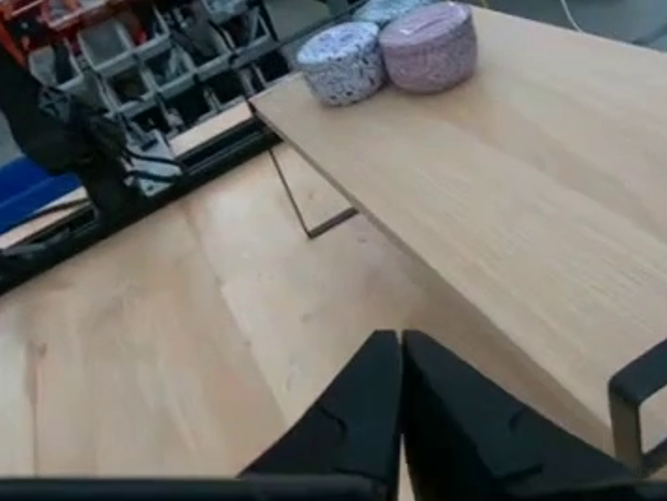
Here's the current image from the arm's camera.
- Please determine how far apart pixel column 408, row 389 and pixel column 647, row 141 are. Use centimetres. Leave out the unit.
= 26.1
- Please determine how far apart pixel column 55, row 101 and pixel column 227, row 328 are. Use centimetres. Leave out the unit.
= 32.0
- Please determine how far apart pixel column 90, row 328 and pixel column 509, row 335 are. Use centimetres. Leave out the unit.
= 47.5
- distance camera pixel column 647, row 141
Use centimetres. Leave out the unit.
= 29.3
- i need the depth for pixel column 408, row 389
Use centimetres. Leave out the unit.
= 8.6
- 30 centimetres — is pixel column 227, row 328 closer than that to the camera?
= Nope
